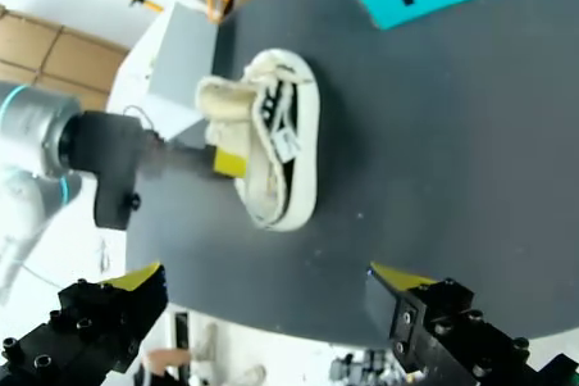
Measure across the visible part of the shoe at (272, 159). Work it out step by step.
True size ≈ 22.1 cm
Edges: (249, 62), (290, 231)
Size in pixels = √((290 - 249)² + (231 - 62)²) = 174 px
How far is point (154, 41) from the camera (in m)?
0.638
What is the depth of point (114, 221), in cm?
23.1
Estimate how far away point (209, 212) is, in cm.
46.6
